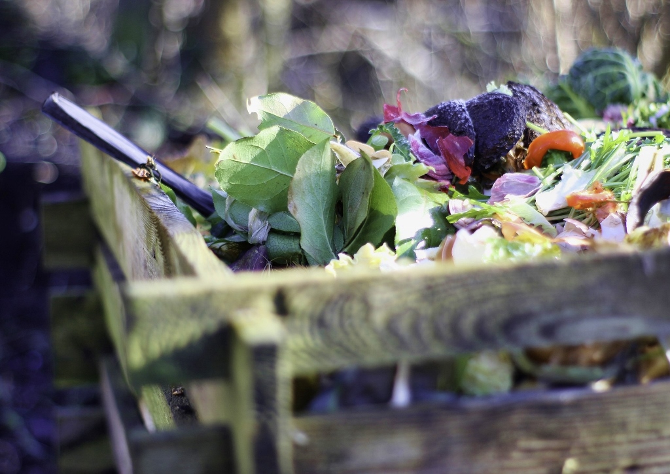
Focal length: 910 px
the dark avocado skin at x=496, y=127 est. width = 5.9 cm
the wilted leaf at x=315, y=202 width estimate = 4.6 cm
object length the wilted leaf at x=315, y=202 = 11.6 cm
distance from the purple leaf at x=513, y=186 to the orange pepper slice at x=553, y=144 = 8.5 cm
